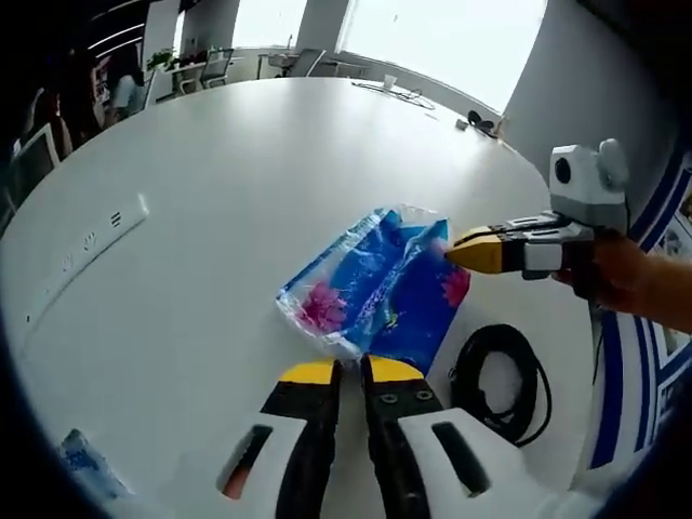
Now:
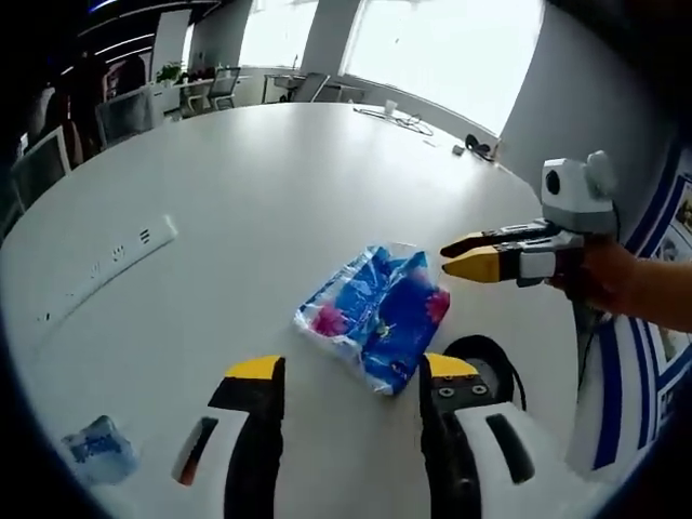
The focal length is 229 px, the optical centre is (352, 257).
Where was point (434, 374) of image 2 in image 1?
on the gripper
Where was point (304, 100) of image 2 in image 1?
[299, 75]
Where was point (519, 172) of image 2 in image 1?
[524, 152]
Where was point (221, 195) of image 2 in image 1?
[202, 166]
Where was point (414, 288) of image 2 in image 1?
[432, 264]
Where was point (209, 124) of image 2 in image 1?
[200, 102]
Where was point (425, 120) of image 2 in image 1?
[425, 95]
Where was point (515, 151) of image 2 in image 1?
[519, 128]
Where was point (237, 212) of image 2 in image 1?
[218, 183]
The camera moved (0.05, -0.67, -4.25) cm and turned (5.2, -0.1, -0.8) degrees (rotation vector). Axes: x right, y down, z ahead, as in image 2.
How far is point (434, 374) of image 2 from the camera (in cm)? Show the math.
In image 1: it moves with the camera, so can't triangulate
Estimated depth ≈ 8.8 cm
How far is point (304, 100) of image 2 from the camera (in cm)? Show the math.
In image 1: (299, 75)
Lens distortion: too large to triangulate
Estimated depth ≈ 101.8 cm
